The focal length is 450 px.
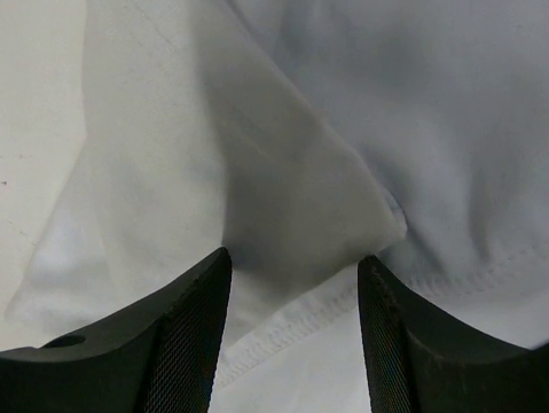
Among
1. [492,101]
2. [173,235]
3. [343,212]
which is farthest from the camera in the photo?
[173,235]

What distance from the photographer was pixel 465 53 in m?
0.115

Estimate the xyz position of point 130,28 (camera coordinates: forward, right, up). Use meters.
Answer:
(0.139, -0.044, 0.054)

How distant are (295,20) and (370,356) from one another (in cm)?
9.1

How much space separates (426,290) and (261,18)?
10.2 centimetres

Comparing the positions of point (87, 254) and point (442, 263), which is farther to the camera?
point (87, 254)

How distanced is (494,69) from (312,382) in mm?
145

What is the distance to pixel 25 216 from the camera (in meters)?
0.198

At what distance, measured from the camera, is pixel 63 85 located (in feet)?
0.523

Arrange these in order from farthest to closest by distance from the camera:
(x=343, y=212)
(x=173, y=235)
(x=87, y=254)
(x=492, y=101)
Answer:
(x=87, y=254) → (x=173, y=235) → (x=343, y=212) → (x=492, y=101)

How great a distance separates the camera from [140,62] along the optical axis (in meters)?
0.144

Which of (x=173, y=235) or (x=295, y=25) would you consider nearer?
(x=295, y=25)

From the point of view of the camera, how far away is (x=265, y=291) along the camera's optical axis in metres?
0.172

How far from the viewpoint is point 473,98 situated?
119 mm

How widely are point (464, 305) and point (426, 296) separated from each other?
0.014 m

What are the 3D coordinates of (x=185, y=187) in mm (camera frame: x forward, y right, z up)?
(163, -31, 7)

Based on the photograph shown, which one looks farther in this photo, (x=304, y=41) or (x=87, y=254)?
(x=87, y=254)

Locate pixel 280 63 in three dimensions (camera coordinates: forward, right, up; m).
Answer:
(0.130, 0.002, 0.041)

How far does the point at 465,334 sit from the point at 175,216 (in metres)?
0.118

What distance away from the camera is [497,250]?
0.457ft

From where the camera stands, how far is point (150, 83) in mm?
147

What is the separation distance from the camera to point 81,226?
0.191 m
